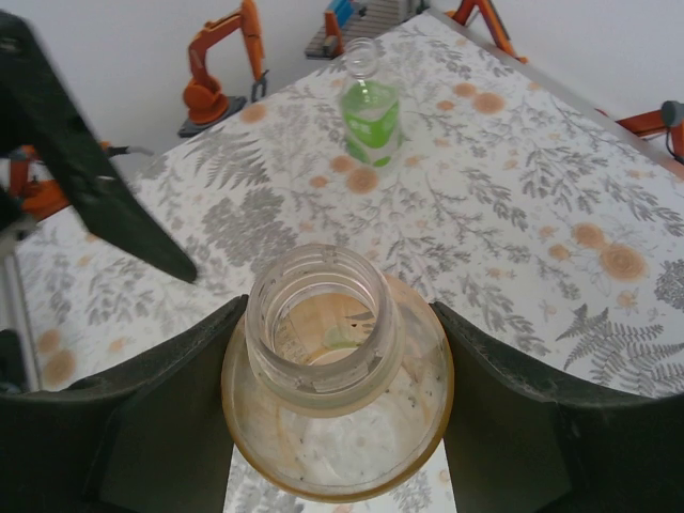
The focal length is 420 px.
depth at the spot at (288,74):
70.8cm
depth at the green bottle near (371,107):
43.4cm
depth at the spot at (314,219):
50.6cm
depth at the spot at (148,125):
63.9cm
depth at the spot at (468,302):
42.3cm
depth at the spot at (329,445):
10.4cm
